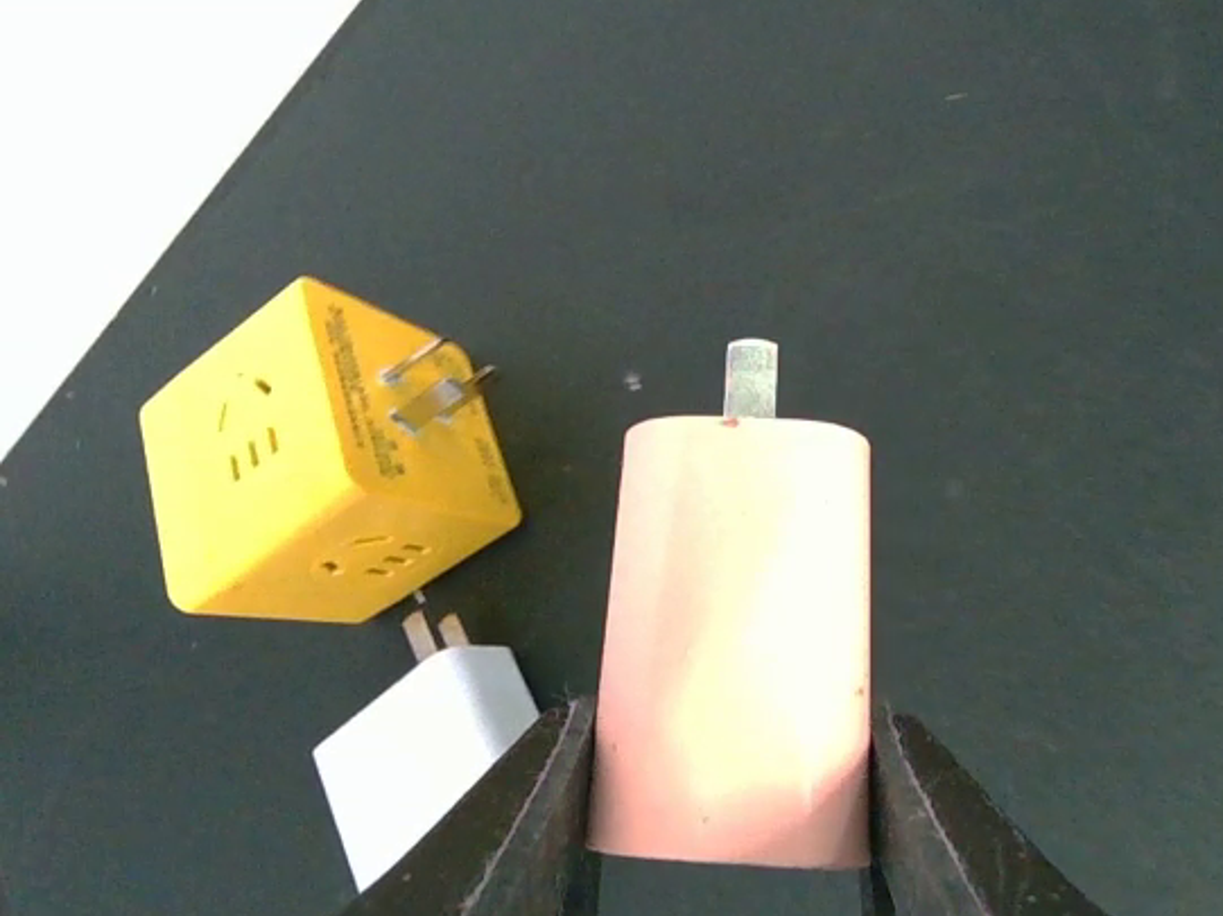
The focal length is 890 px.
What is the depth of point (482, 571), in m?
0.237
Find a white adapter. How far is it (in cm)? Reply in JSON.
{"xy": [432, 763], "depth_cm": 19.7}
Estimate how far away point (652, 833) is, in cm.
7.9
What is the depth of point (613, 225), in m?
0.243
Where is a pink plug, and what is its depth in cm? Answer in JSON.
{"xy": [735, 627], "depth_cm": 8.3}
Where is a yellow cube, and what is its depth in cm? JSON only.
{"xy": [328, 453], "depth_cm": 18.7}
